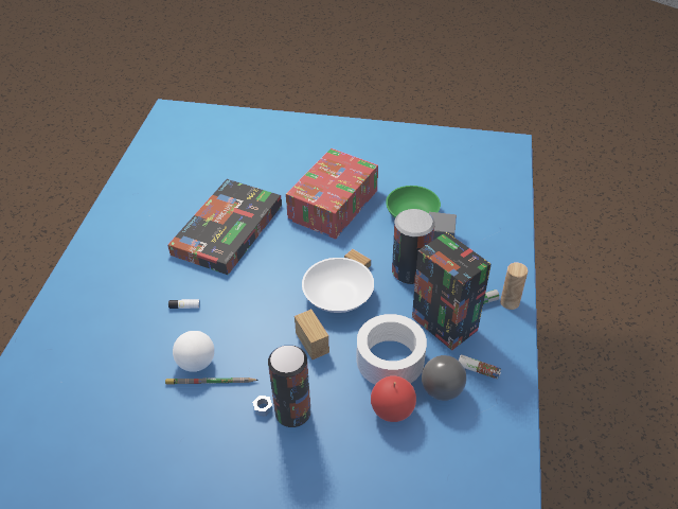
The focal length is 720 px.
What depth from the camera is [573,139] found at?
2.677 meters

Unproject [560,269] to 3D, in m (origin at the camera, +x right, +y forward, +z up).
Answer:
(0.686, 2.206, -0.047)

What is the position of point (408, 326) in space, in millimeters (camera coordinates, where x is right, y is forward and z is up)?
(108, 1118, -111)

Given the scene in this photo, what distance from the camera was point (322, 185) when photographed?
1335 mm

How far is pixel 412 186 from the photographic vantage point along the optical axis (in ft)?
4.542

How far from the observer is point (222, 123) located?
1584mm

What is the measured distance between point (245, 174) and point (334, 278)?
343mm

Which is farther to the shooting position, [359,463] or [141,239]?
[141,239]

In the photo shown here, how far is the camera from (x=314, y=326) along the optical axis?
1.127 m

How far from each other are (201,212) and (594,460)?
1.136 metres

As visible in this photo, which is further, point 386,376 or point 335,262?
point 335,262

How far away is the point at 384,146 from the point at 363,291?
0.420 m

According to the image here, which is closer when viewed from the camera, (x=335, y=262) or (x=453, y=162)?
(x=335, y=262)

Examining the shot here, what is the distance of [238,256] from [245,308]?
0.371ft

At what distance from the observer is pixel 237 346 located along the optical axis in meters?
1.156

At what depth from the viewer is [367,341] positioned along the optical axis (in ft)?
3.646

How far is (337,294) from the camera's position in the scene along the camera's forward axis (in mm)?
1226
